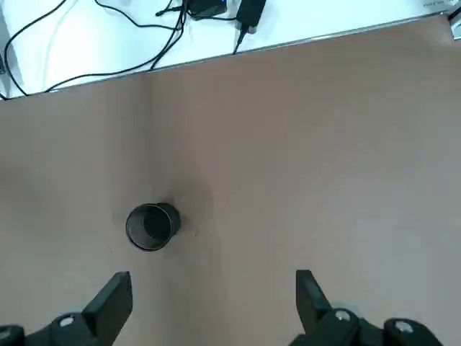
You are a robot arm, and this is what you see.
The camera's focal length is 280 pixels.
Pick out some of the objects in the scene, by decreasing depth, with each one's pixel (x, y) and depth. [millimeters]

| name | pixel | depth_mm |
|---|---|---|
| black cable | [182, 17] | 646 |
| black cable | [244, 29] | 630 |
| black cup | [150, 227] | 610 |
| black power adapter | [249, 14] | 606 |

